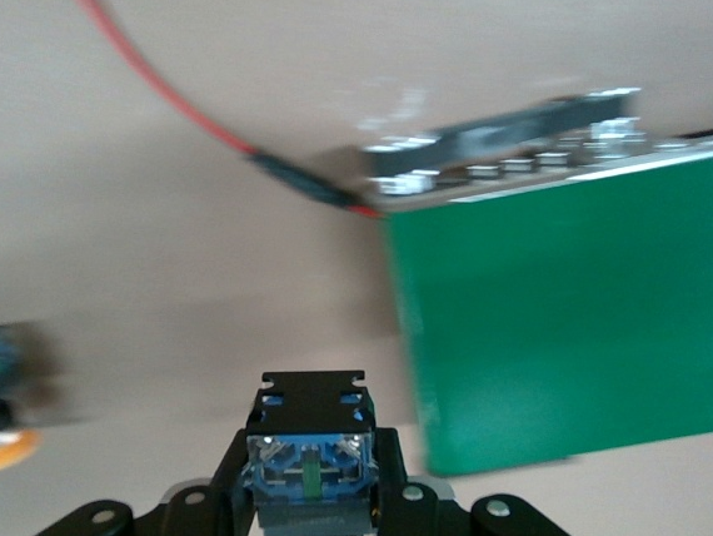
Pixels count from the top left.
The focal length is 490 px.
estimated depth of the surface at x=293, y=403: 5.3in
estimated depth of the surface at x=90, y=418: 12.3in
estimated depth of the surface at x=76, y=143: 9.7in
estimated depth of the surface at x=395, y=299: 11.5in
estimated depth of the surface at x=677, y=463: 14.1in
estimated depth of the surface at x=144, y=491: 13.4in
